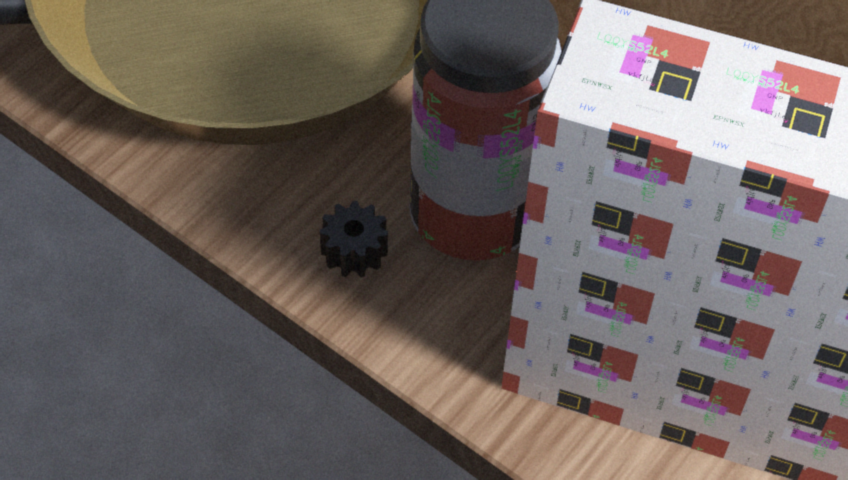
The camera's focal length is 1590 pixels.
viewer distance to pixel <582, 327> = 690 mm.
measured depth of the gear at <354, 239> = 782 mm.
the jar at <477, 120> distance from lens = 700 mm.
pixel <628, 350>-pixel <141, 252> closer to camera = Pixel <628, 350>.
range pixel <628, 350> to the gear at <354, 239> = 160 mm.
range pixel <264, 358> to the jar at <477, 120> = 1154 mm.
